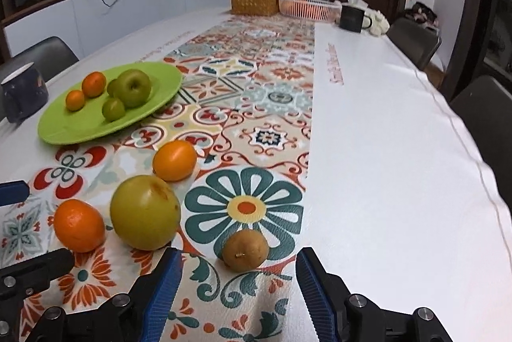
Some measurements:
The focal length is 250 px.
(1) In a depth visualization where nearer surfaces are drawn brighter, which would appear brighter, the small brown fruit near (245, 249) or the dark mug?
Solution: The small brown fruit.
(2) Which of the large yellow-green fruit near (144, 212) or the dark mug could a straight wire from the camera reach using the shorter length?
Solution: The large yellow-green fruit.
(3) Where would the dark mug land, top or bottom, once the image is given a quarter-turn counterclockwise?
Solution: Top.
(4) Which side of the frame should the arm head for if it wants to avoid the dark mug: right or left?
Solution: Left.
